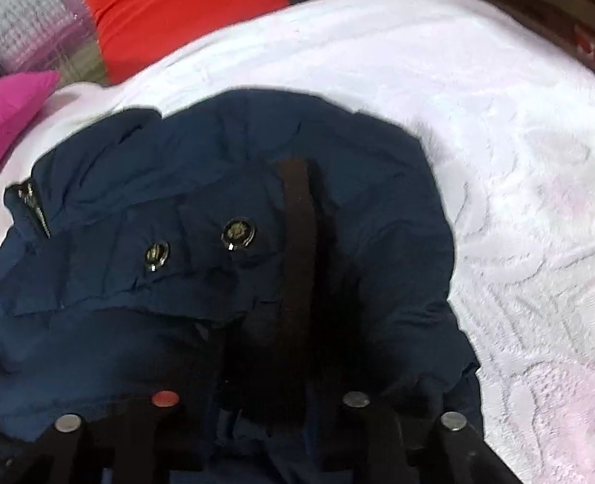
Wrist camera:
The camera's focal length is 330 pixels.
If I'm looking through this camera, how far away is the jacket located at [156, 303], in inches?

5.1 in

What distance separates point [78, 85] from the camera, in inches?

18.3 in

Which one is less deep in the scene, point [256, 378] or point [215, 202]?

point [256, 378]

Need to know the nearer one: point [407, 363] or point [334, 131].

point [407, 363]

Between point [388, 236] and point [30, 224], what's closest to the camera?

point [388, 236]

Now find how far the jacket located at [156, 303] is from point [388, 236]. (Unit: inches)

3.9 in

